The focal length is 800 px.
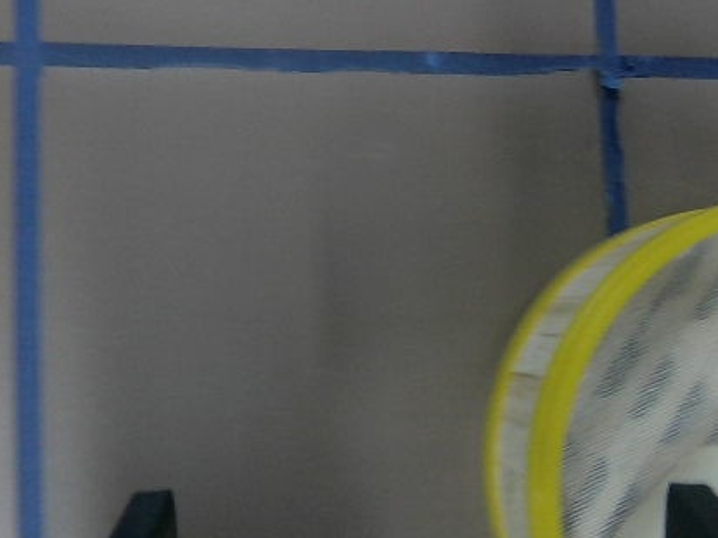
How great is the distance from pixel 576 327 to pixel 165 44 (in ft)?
0.65

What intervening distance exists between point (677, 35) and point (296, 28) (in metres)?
0.17

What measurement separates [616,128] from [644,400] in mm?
118

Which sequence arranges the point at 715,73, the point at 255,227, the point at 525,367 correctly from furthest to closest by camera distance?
the point at 715,73 > the point at 255,227 > the point at 525,367

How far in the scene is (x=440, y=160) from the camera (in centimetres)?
34.0

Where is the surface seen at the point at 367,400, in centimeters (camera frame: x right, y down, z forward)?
(0.3, 5.4, 33.2)

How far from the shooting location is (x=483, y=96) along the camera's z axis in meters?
0.34

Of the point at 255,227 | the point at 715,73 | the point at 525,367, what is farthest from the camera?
the point at 715,73

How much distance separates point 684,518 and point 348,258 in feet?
0.68

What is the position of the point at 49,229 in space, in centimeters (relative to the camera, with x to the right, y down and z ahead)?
(-12.4, -1.6, 32.0)

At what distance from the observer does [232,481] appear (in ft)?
1.06

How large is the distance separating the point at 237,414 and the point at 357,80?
147 mm

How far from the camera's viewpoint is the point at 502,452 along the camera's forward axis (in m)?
0.31

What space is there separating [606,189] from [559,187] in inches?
0.83

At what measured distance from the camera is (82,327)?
320mm

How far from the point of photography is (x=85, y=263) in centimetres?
32.1

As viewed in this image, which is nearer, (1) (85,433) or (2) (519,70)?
(1) (85,433)

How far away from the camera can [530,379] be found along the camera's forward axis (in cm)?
29.7

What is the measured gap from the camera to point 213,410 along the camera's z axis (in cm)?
32.4

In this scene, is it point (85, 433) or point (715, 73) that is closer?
point (85, 433)

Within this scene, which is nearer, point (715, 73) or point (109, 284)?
point (109, 284)

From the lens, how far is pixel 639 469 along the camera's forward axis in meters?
0.31

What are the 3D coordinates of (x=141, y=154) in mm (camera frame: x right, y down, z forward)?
(-89, -47, 325)
